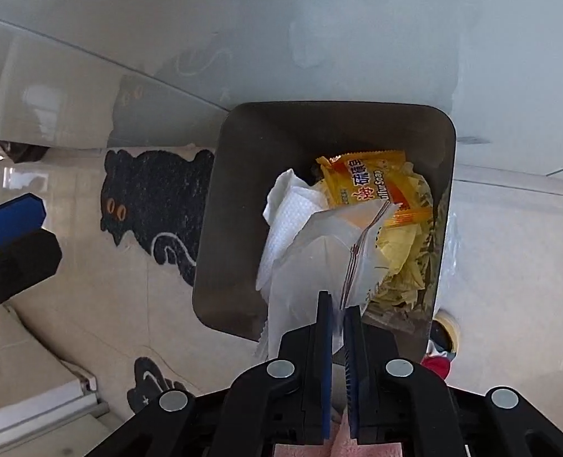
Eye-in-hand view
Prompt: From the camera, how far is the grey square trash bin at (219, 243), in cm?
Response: approximately 30.4 centimeters

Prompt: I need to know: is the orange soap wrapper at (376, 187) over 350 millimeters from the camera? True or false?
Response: false

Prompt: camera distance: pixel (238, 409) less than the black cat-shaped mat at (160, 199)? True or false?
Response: true

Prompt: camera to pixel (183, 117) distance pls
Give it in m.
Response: approximately 0.387 meters

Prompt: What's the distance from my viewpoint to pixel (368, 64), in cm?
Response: approximately 16.9 centimeters

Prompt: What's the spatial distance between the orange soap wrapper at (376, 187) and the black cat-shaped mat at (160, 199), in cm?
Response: approximately 67.3 centimeters

